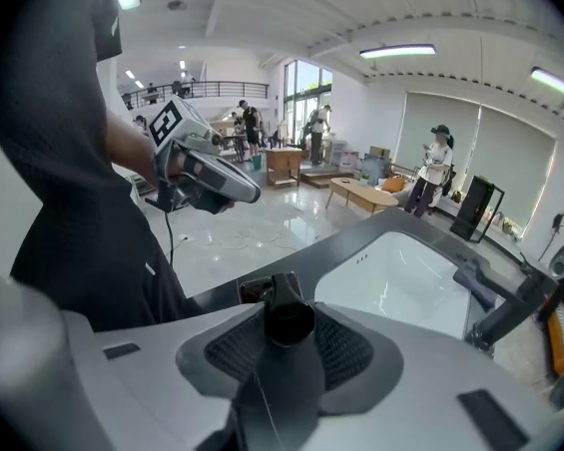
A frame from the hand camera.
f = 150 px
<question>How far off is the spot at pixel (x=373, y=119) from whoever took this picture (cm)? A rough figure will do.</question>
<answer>307</answer>
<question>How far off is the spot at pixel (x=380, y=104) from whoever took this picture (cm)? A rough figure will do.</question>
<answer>277</answer>
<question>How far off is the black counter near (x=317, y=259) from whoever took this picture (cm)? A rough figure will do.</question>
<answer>32</answer>
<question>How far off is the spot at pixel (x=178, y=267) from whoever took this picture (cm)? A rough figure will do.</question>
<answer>121</answer>
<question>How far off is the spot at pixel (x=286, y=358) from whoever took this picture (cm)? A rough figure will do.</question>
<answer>16</answer>
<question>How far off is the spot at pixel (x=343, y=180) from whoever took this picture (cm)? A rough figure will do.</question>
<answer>209</answer>
